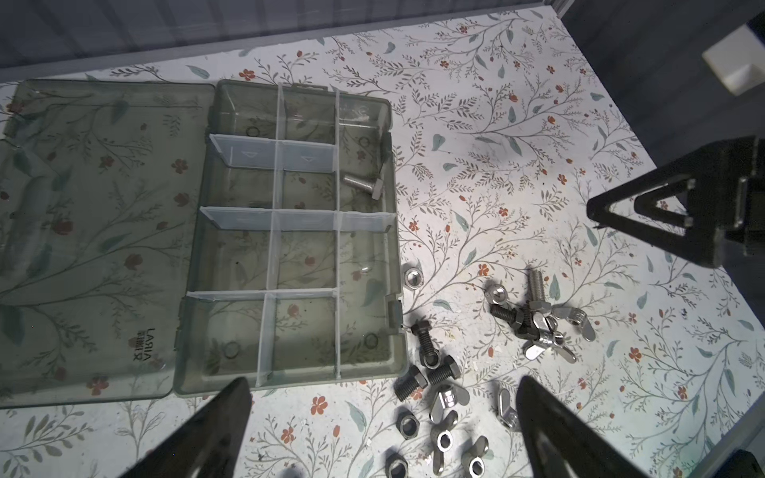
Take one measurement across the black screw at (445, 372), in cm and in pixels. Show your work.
Physical size: about 3.1 cm
Edge pixels: (435, 383), (456, 363)
Apparent size = sqrt((456 - 435)^2 + (383 - 363)^2) = 29 px
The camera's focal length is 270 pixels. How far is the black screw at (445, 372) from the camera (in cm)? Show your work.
Distance = focal length * physical size / apparent size = 270 * 3.1 / 29 = 28.9 cm
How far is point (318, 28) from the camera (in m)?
0.43
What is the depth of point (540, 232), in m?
0.39
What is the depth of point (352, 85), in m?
0.39
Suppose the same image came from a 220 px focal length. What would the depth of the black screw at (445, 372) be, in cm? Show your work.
Distance = focal length * physical size / apparent size = 220 * 3.1 / 29 = 23.5 cm
